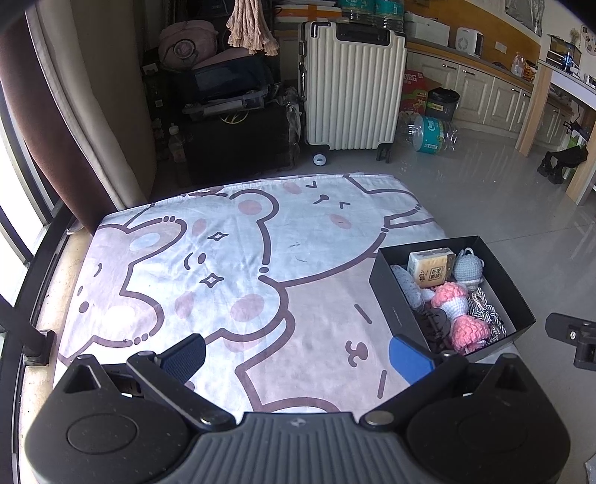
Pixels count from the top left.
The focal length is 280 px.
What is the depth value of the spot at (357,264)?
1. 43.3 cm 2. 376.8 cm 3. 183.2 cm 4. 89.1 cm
1
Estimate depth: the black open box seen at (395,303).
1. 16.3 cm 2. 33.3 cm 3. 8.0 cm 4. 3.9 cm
2
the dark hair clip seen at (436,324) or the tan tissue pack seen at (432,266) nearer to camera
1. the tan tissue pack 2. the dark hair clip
2
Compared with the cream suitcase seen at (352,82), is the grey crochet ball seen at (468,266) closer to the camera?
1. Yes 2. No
1
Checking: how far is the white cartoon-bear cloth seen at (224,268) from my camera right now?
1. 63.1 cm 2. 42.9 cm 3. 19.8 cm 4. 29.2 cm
2
